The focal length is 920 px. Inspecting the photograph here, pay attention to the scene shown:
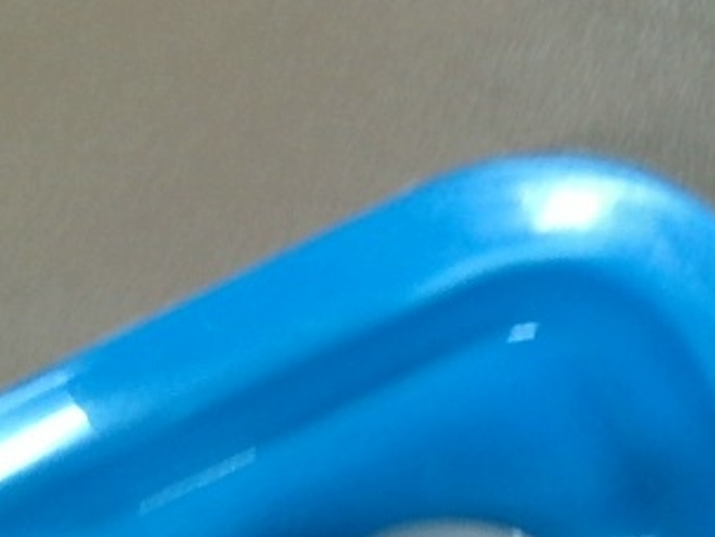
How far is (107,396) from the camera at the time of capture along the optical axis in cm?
12.6

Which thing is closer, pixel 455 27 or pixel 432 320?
pixel 432 320

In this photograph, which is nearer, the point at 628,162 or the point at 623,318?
the point at 623,318

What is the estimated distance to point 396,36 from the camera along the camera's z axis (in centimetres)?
15.5

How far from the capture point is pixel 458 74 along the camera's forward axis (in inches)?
6.05

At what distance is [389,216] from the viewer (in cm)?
12.3

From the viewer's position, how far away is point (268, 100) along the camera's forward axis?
0.157m

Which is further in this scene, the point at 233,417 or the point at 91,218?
the point at 91,218

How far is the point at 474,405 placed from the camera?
14.6cm

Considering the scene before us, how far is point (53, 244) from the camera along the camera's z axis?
0.161 metres

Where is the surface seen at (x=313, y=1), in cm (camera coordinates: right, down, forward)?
(-0.7, -4.3, 15.7)

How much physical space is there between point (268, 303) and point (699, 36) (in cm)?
8.4

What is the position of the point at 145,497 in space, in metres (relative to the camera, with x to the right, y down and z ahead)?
(-0.034, 0.037, 0.149)

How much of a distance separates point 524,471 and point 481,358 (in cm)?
2.0

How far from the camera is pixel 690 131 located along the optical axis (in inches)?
5.86

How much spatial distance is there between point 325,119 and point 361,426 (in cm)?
5.1

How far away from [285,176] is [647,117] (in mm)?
61

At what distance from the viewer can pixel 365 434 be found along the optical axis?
0.484 ft

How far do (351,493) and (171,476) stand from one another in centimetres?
2.9

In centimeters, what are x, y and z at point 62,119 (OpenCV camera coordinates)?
(-4.9, -2.4, 16.1)

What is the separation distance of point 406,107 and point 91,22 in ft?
0.178
